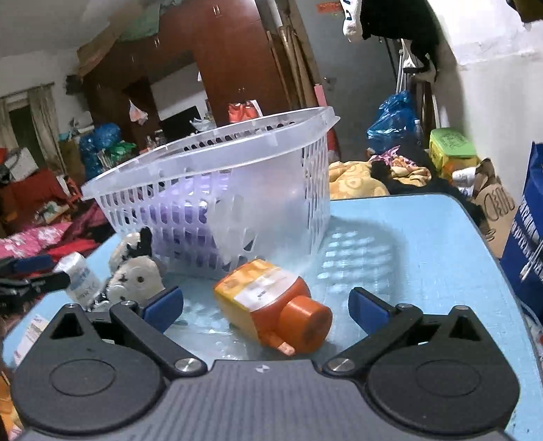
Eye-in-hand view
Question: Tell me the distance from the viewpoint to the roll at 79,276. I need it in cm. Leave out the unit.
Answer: 20.9

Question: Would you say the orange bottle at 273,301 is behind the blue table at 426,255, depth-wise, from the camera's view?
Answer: No.

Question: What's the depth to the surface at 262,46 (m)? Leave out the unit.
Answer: 1.953

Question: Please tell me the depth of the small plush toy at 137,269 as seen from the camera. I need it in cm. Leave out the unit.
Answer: 18.5

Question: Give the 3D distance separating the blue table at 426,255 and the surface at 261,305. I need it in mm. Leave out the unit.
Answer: 153

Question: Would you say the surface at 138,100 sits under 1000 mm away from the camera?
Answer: No.

